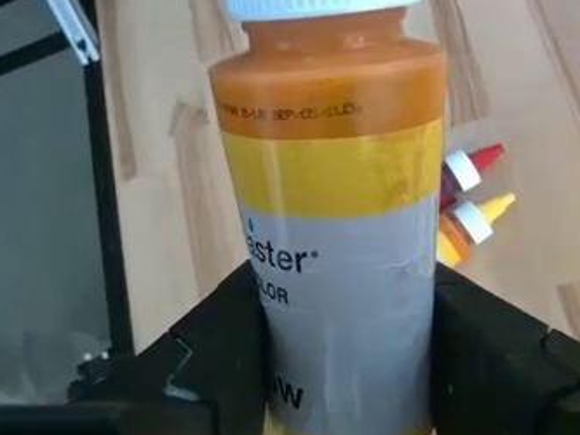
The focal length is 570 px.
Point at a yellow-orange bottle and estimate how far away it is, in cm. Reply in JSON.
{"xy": [330, 94], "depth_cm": 6.8}
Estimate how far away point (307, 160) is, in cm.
7.2
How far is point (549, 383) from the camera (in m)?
0.06
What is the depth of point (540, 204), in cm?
38.6
